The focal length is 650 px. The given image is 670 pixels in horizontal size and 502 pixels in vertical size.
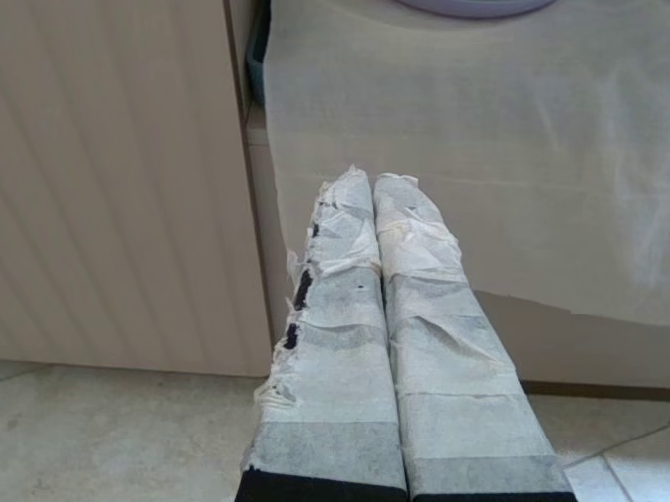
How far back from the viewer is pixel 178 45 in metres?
0.40

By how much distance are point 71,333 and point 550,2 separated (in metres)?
0.57

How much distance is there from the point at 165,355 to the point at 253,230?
260mm

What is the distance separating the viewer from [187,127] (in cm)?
45.5

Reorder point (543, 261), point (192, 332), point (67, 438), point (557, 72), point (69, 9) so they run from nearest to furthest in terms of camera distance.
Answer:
point (69, 9), point (557, 72), point (543, 261), point (192, 332), point (67, 438)

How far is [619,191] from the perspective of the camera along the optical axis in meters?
0.48

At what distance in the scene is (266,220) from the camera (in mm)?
548

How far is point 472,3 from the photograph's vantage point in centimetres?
44.1

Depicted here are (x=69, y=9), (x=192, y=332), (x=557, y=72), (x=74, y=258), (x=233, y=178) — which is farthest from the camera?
(x=192, y=332)

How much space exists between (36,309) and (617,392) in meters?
0.67

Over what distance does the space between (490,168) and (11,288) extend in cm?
47.3

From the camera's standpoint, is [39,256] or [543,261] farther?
[39,256]

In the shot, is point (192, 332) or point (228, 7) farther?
point (192, 332)

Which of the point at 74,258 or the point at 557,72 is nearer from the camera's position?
the point at 557,72

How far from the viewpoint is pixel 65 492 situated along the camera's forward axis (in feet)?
2.36

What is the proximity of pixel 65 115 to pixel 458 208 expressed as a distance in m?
0.30

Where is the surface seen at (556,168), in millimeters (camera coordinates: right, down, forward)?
(161, -60, 475)

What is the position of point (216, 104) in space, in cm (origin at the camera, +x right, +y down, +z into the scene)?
(-8.0, -9.9, 43.7)

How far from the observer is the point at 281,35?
0.46 m

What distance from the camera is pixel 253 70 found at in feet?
1.50

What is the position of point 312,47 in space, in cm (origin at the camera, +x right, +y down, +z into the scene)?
(-1.6, -14.3, 45.1)

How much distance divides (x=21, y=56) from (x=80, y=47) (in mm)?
43

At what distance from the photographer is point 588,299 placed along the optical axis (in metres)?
0.57
